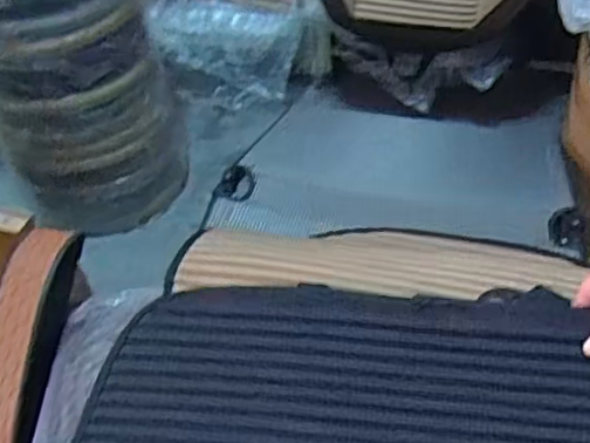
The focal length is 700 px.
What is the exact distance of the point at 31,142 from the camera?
142.6 cm

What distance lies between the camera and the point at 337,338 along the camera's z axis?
1.818 ft

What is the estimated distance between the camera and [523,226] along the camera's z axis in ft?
3.18

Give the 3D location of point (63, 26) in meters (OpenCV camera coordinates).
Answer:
(-0.421, -0.357, 1.312)

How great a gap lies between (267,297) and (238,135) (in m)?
1.30

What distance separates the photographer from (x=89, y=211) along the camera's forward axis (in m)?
1.60

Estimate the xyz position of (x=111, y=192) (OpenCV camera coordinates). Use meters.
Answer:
(-0.399, -0.064, 1.573)

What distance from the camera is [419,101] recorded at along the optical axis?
5.578 ft

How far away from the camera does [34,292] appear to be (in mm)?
683

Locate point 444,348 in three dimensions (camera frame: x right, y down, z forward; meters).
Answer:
(0.117, 0.099, 0.542)

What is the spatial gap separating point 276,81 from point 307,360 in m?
1.35

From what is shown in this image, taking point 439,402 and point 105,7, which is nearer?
point 439,402

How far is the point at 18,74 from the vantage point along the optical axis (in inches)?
53.35

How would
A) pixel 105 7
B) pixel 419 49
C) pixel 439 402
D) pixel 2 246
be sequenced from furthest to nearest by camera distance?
pixel 419 49
pixel 105 7
pixel 2 246
pixel 439 402

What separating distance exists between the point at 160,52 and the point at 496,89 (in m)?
0.85

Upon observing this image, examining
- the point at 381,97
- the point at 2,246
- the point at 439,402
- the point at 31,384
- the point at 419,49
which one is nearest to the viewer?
the point at 439,402

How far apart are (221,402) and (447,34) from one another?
3.845 ft

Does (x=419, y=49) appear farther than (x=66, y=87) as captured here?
Yes

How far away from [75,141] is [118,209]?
0.22 meters

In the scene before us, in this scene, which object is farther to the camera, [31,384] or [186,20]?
[186,20]

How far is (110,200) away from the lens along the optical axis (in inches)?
62.52

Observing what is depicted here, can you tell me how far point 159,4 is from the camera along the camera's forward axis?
6.080 ft

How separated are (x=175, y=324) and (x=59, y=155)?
987mm
